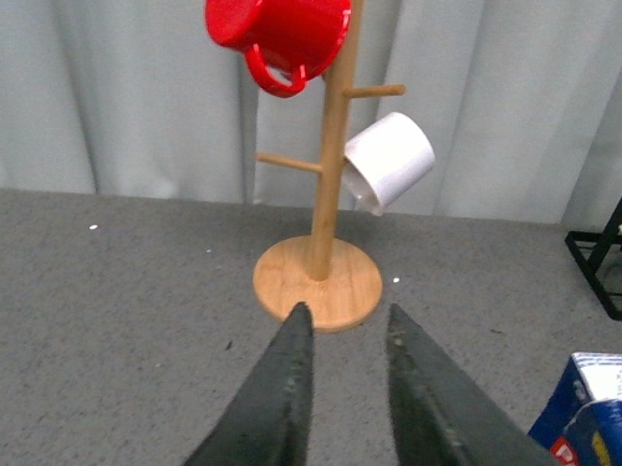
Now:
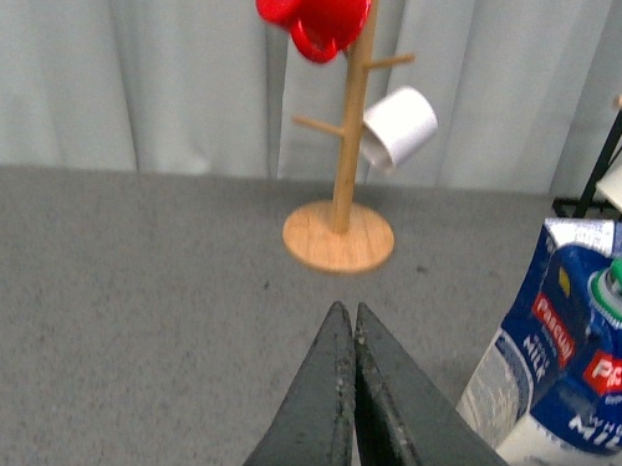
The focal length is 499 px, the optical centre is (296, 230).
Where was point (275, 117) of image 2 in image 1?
[250, 136]
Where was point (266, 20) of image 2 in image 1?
[216, 41]
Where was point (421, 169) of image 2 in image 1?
[417, 195]
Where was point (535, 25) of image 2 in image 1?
[553, 36]
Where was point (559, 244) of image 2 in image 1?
[594, 396]
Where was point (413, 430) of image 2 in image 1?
on the gripper
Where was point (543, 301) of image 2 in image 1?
[565, 448]
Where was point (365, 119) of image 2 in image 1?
[346, 153]
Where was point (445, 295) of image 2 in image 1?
hidden
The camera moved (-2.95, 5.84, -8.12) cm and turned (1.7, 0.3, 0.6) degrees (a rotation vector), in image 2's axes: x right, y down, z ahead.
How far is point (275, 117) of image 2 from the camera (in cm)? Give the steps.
Same point in image 1: (250, 136)
Lens distortion: small
Corrected for the turn = (250, 136) rotated by (-1.7, -0.3, -0.6) degrees = (247, 152)
Shift in y = 152 - 117 = 35 px
Pixels from centre = 152 - 230 = -78 px
Depth = (focal length * move down - pixels from centre * move ahead) / shift = (499 * 5.84 - (-78) * (-8.12)) / 35 = (2914.16 - 633.36) / 35 = 2280.8 / 35 = 65.2 cm
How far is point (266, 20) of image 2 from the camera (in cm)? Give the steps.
Same point in image 1: (216, 41)
Lens distortion: small
Corrected for the turn = (216, 41) rotated by (-1.7, -0.3, -0.6) degrees = (212, 58)
Shift in x = 212 - 266 = -54 px
Pixels from centre = 212 - 296 = -84 px
Depth = (focal length * move right - pixels from centre * move ahead) / shift = (499 * (-2.95) - (-84) * (-8.12)) / (-54) = (-1472.05 - 682.08) / (-54) = -2154.13 / (-54) = 39.9 cm
